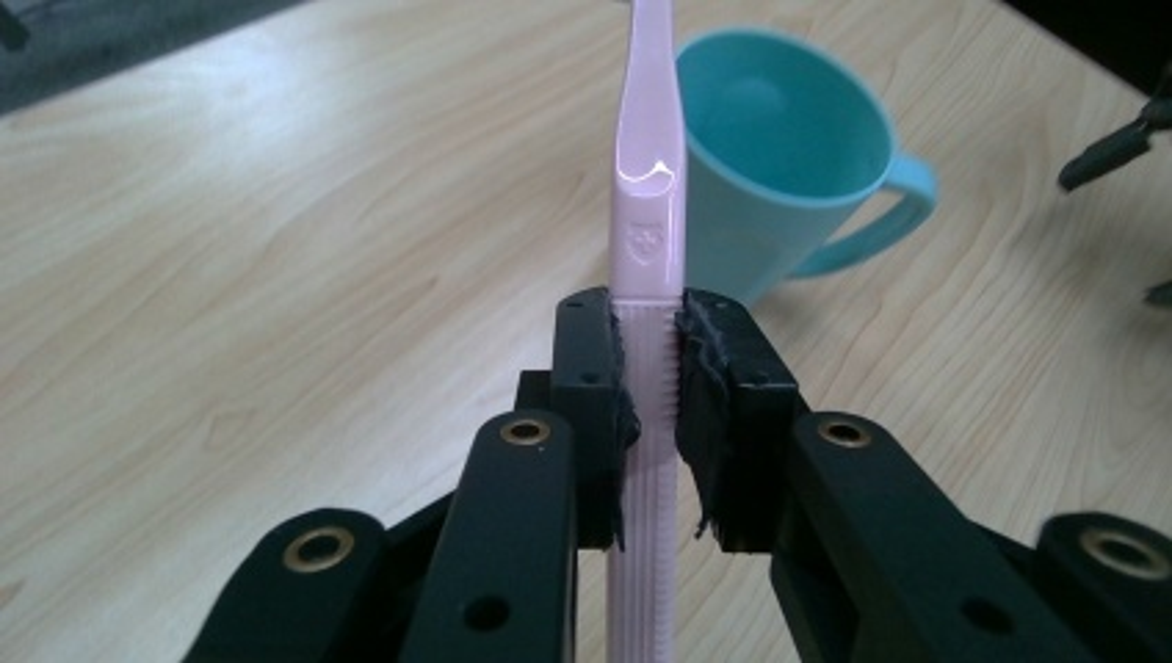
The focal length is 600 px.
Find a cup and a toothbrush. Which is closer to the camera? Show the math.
Cup: at (794, 156), depth ≈ 26.5 cm
Toothbrush: at (648, 133), depth ≈ 8.6 cm
Depths: 8.6 < 26.5
Closer to the camera: toothbrush
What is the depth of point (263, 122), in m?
0.293
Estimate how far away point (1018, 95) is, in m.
0.430
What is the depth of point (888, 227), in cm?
24.9
